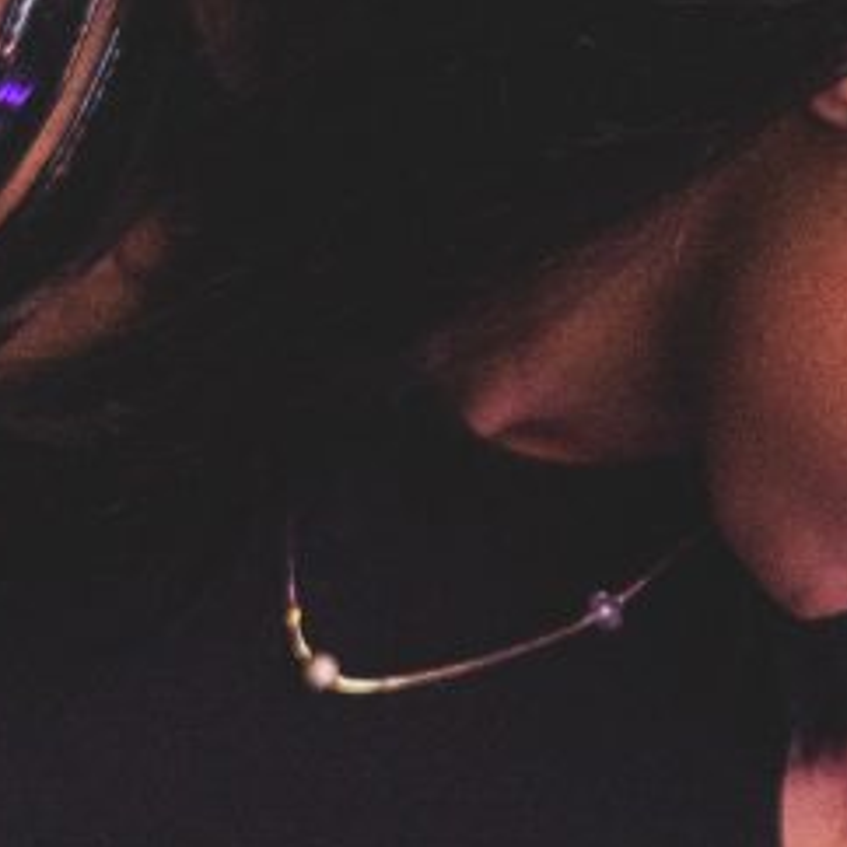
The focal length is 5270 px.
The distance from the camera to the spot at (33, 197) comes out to 94.8 centimetres.
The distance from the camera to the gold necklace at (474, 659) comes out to 98.9 centimetres.
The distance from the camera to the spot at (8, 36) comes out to 92.9 centimetres.
